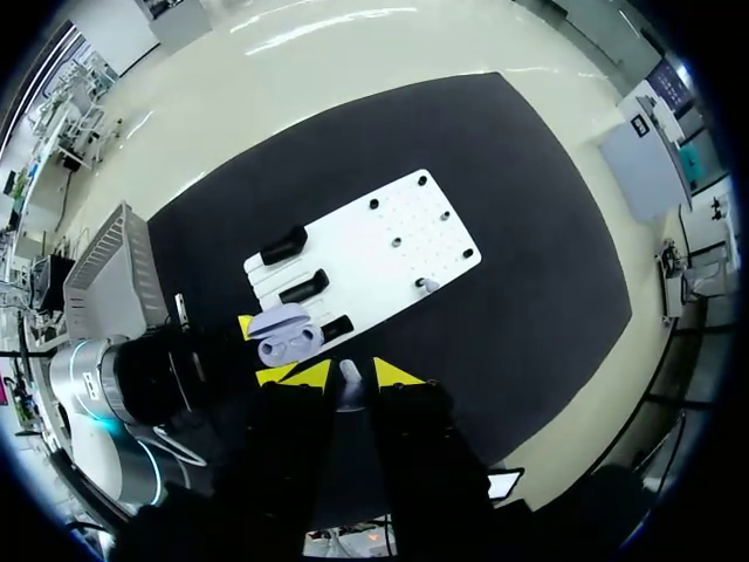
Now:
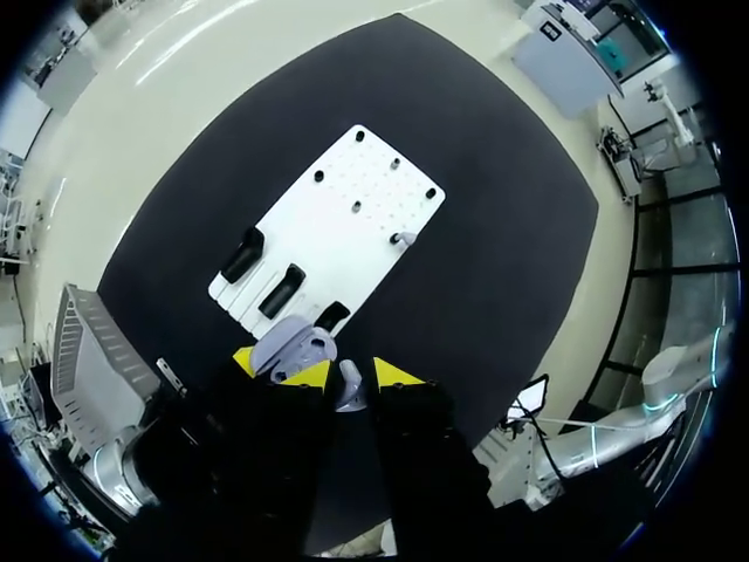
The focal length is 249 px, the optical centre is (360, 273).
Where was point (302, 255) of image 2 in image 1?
[334, 266]
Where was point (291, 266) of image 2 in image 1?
[320, 271]
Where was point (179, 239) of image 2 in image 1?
[236, 211]
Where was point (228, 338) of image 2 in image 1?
[244, 308]
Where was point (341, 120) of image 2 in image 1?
[411, 160]
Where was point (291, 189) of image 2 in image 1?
[346, 206]
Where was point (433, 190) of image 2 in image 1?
[471, 251]
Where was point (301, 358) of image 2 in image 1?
[289, 341]
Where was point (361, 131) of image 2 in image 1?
[424, 176]
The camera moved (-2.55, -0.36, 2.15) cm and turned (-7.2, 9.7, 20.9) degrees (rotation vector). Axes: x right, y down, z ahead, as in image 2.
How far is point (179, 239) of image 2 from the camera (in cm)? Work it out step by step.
Match in image 1: (236, 211)
Lens distortion: too large to triangulate
Depth by eye ~ 26.6 cm
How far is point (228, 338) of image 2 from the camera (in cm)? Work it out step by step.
Match in image 1: (244, 308)
Lens distortion: too large to triangulate
Depth by eye ~ 26.8 cm
